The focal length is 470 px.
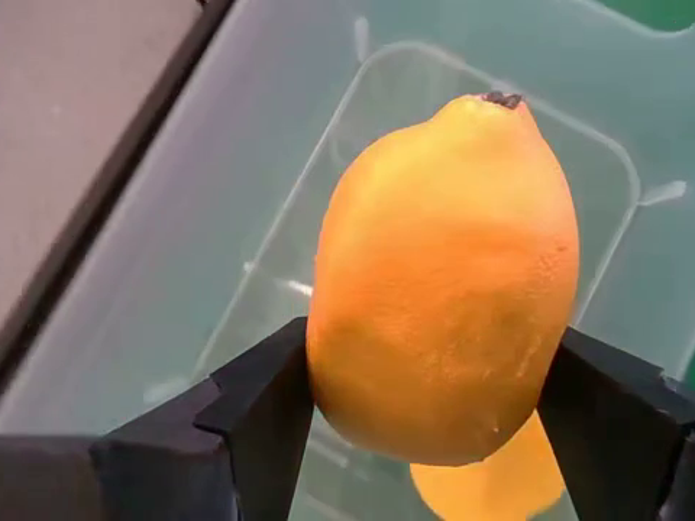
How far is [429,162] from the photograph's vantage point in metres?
0.07

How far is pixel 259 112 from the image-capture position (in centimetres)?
17.9

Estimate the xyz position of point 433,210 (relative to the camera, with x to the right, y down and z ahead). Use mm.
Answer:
(14, -8, 74)

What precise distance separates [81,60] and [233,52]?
64 millimetres

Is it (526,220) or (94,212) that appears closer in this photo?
(526,220)

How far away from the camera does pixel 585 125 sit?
176 mm

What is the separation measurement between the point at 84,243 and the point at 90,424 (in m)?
0.07

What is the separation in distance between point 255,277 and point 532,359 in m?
0.12

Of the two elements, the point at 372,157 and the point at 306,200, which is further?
the point at 306,200

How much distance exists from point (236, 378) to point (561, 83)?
0.522ft

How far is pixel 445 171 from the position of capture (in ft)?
0.24

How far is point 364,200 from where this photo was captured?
7.7cm

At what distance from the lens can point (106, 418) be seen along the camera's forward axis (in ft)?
0.57

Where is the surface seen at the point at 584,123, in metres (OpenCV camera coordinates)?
(0.092, -0.053, 0.176)

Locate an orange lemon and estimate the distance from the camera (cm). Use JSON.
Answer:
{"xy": [440, 275], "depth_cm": 7.5}

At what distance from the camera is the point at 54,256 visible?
6.86 inches

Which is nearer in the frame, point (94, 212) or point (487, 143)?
point (487, 143)

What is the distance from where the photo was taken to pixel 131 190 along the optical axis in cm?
17.6
